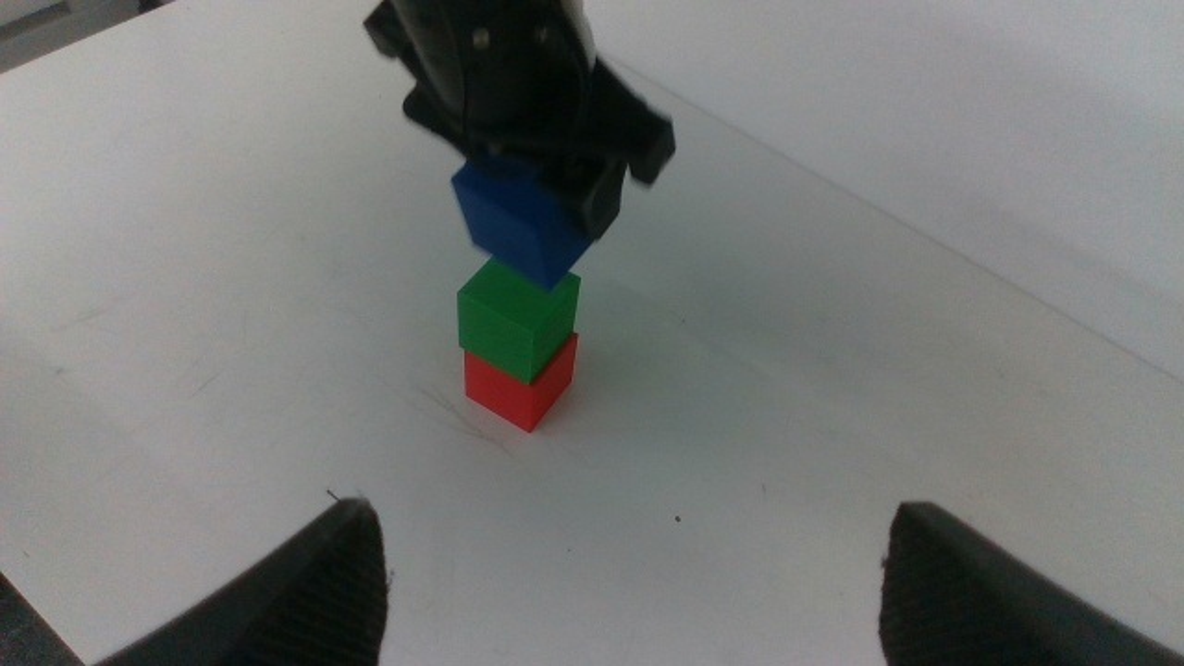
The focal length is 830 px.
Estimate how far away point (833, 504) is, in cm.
51.5
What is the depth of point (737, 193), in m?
0.687
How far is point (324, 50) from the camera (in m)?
0.733
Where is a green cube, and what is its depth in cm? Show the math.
Position in the image: (515, 315)
Edge pixels: (460, 311), (571, 332)
Span in pixels = sqrt((571 - 460)^2 + (332 - 311)^2) = 113 px
Physical span ≈ 6.6 cm
Depth = focal length * physical span / span in pixels = 830 * 6.6 / 113 = 48.5 cm
